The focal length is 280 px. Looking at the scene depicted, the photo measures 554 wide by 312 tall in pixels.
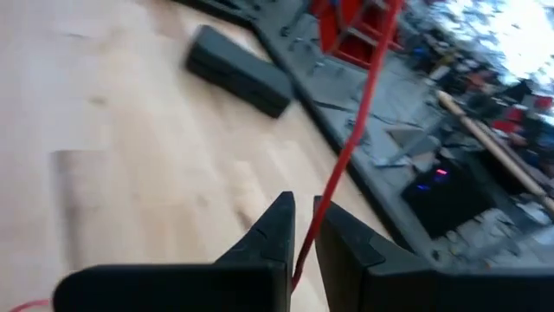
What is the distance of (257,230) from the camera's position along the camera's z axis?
0.074 meters

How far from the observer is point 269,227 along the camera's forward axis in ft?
0.247

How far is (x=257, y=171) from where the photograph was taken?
0.322m

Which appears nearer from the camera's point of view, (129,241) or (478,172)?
(129,241)

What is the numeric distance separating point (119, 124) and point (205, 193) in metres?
0.099

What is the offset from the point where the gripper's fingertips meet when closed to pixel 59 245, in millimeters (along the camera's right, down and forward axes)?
(-145, 35, 61)

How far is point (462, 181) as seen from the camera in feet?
6.557

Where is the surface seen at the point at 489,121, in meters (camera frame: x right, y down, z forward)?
(1.812, -0.306, 2.383)

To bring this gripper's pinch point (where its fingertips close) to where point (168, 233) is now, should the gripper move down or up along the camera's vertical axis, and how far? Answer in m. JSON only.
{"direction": "down", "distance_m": 0.040}

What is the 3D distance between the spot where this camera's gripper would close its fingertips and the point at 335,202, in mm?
277

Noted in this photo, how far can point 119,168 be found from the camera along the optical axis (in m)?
0.225

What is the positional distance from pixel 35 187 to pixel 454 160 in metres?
2.430

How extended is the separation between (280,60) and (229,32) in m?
0.108

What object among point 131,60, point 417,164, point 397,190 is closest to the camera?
point 131,60

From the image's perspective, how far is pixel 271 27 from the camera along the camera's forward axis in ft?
10.231

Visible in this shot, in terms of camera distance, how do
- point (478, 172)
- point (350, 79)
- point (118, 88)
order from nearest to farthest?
point (118, 88) < point (478, 172) < point (350, 79)

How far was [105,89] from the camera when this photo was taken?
0.879 feet

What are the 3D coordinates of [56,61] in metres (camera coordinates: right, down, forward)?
(-0.205, -0.089, 0.256)

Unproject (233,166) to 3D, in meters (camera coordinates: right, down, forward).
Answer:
(-0.049, 0.010, 0.302)

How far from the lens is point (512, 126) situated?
7.745ft

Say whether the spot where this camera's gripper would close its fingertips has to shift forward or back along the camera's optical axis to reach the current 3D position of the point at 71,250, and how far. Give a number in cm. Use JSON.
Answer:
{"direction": "forward", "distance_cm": 6.3}

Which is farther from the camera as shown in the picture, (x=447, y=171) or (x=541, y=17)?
(x=541, y=17)

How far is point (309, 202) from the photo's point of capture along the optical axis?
0.340 metres

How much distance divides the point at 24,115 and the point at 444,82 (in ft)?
17.676

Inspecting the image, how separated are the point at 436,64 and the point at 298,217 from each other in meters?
5.260

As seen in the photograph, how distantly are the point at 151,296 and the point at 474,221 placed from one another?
259.2cm
